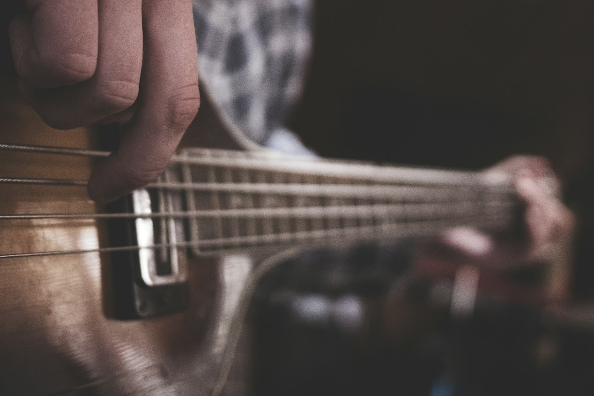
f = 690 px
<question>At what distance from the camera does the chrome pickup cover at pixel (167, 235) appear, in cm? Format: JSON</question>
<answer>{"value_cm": 31.8}</answer>
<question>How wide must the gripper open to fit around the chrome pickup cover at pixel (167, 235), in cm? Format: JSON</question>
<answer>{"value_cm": 2.1}</answer>
